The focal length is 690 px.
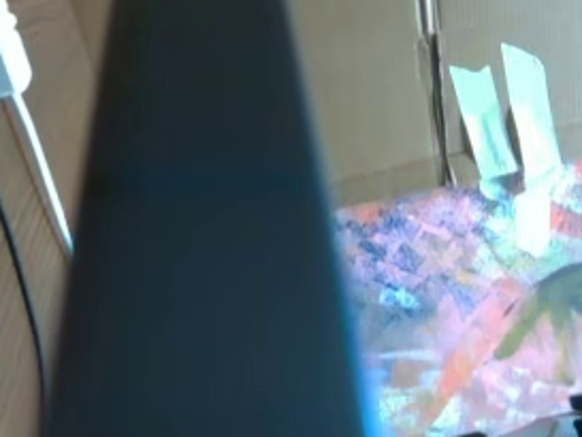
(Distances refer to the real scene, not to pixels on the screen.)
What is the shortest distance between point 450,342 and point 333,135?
16.93 inches

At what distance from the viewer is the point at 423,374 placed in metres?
1.208

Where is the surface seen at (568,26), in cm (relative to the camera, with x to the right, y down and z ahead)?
(35.4, -24.8, 96.3)

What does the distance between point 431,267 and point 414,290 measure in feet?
0.154

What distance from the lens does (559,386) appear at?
1254mm

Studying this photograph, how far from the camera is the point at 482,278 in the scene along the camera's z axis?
113.9cm

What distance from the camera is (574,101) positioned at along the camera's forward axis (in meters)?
1.012

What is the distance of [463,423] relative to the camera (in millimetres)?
1265

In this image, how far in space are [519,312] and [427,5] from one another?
0.531m

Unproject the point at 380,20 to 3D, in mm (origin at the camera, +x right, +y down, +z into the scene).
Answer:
(111, -254, 923)

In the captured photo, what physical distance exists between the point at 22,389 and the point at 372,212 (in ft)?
2.291

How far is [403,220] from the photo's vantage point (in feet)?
3.537

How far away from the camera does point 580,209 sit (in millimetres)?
1109

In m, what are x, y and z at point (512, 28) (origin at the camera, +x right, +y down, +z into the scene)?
(0.282, -0.245, 0.953)

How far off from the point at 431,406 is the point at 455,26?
2.130 feet

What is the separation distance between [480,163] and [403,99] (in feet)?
0.506

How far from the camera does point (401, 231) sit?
1085 millimetres

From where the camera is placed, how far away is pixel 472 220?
43.02 inches
